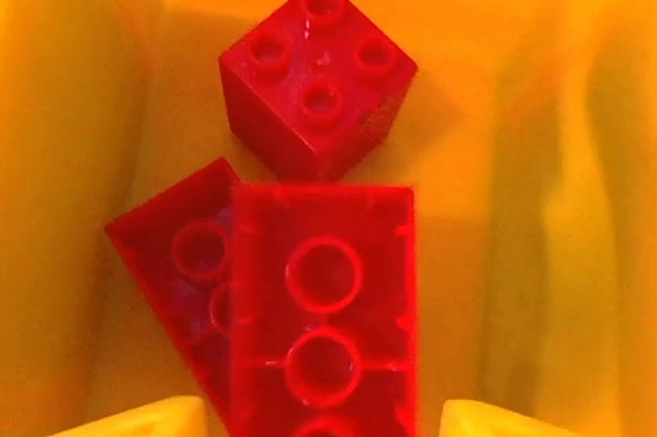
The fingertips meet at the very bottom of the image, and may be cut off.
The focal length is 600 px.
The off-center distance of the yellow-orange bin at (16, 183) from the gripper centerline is fifty-one millimetres to the left.
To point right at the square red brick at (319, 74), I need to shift two millimetres to the left and forty-one millimetres up.
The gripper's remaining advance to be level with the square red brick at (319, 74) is sixty-one millimetres.
